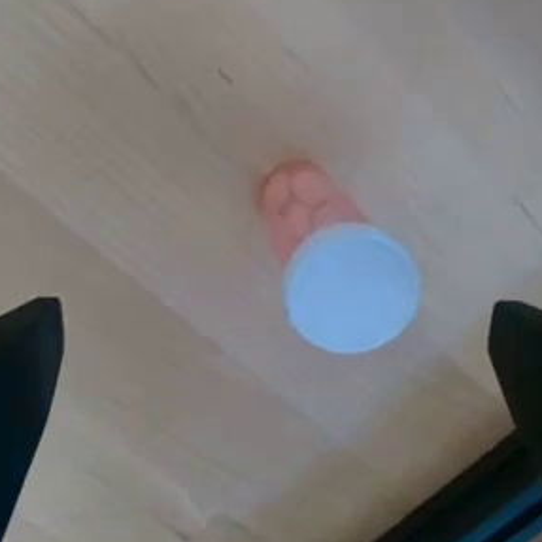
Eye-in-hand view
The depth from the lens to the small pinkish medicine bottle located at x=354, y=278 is 12 cm.
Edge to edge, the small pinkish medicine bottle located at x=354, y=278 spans 2 cm.
